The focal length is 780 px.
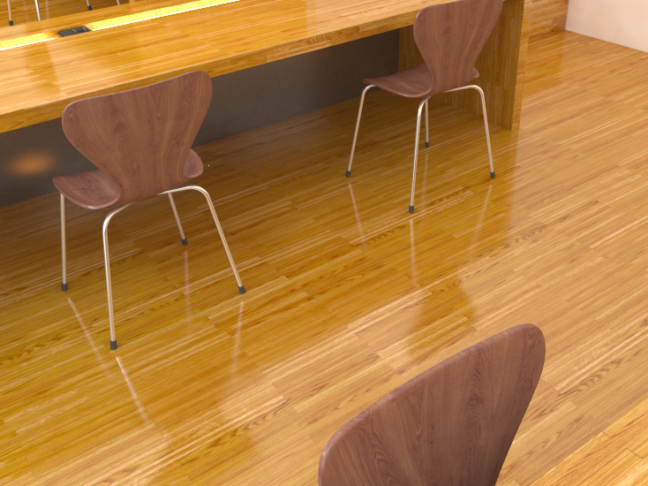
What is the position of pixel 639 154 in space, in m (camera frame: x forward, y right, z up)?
(3.05, 1.24, 0.35)

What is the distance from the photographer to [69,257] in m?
2.56

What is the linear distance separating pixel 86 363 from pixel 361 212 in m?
1.08

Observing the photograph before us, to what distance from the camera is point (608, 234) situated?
2.55 metres

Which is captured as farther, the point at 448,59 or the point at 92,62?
the point at 448,59

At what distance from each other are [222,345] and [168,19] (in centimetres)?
119

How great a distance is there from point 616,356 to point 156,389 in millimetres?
1201

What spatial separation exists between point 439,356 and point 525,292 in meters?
0.40

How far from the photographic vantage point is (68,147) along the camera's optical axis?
9.60 ft

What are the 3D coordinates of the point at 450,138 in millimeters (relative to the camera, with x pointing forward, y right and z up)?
(3241, 525, 433)

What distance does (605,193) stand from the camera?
2.79 meters

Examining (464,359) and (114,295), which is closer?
(464,359)

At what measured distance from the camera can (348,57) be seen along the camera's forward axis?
3.54 meters

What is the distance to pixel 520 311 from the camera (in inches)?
87.3

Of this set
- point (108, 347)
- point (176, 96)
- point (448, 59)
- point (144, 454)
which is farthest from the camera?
point (448, 59)

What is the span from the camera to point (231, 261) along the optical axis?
2.29m

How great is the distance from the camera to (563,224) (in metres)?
2.62

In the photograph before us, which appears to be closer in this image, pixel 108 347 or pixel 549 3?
pixel 108 347

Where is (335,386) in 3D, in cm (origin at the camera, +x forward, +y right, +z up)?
(198, 3, -37)

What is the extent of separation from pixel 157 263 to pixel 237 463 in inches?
36.0

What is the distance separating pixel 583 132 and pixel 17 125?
7.28 feet

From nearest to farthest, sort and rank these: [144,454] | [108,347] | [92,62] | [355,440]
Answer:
[355,440] → [144,454] → [108,347] → [92,62]

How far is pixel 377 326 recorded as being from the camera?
2185 millimetres
